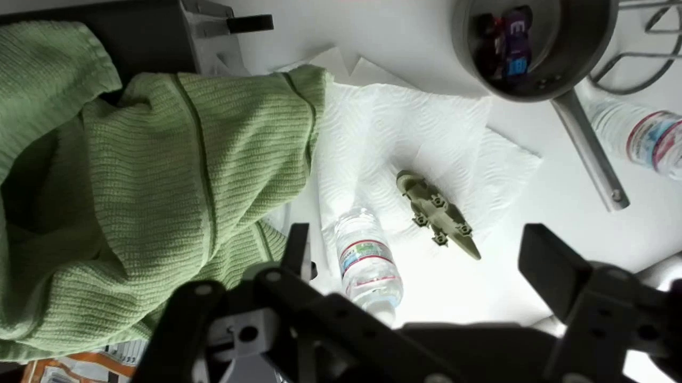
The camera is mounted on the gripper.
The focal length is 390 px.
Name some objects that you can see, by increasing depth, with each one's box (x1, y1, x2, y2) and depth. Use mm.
- green towel: [0, 22, 330, 360]; 232 mm
- clear plastic water bottle: [336, 209, 403, 326]; 387 mm
- clear plastic water bottle: [578, 83, 682, 180]; 397 mm
- purple toy car: [477, 6, 533, 82]; 444 mm
- gray saucepan: [452, 0, 629, 211]; 449 mm
- white paper towel: [314, 59, 541, 326]; 483 mm

